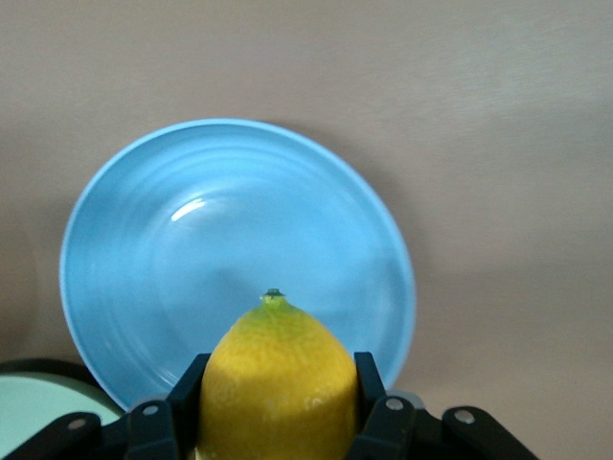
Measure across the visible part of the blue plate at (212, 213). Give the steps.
Physical size ≈ 19.0 cm
Opposite edges: (60, 272), (404, 243)
Size in pixels = √((404 - 60)² + (272 - 243)²) = 345 px
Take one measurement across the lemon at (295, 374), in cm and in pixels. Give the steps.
Physical size ≈ 5.1 cm
Opposite edges: (204, 374), (355, 374)
Size in pixels = 355 - 204 = 151 px
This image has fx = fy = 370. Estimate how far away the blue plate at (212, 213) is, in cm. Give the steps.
Distance = focal length × physical size / size in pixels = 370 × 19.0 / 345 = 20.4 cm
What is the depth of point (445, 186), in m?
0.203
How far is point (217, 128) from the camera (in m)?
0.188
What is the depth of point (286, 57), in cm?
19.7
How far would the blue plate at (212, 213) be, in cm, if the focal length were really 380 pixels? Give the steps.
Distance = focal length × physical size / size in pixels = 380 × 19.0 / 345 = 20.9 cm
